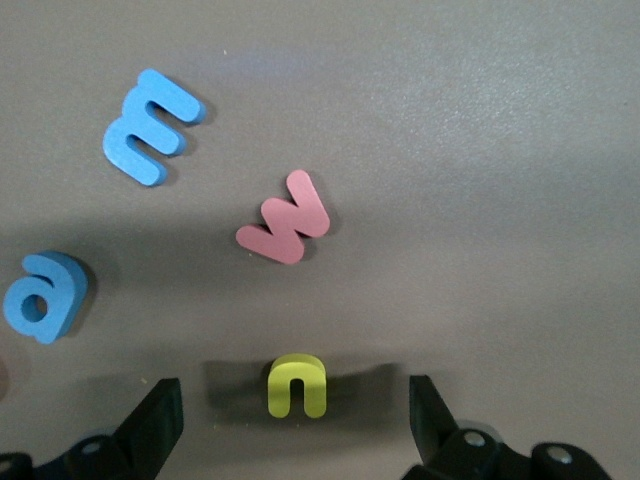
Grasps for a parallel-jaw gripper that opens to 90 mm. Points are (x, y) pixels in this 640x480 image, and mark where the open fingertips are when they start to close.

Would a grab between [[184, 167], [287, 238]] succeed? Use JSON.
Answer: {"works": false, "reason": "misses"}

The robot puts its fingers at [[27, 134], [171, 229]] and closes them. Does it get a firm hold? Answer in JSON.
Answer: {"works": false, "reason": "misses"}

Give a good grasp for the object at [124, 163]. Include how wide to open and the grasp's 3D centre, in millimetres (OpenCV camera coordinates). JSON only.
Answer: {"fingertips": [[102, 94], [209, 166]], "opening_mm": 47, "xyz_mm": [-62, -41, 143]}

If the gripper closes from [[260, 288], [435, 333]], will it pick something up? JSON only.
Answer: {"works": false, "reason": "misses"}

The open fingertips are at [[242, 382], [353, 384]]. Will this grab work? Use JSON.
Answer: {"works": true}

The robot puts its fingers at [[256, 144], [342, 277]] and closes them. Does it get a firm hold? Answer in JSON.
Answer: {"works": true}

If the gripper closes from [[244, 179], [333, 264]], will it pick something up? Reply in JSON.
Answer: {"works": true}

